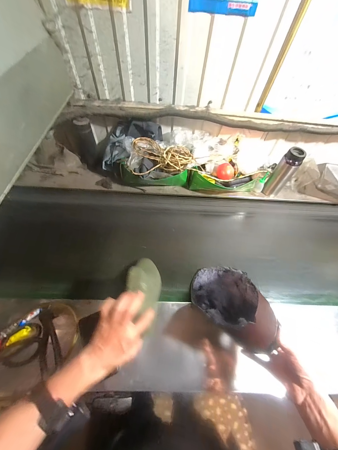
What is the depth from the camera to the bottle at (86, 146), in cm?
90.2
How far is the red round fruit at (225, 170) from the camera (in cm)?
86.2
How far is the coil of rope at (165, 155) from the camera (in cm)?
82.7
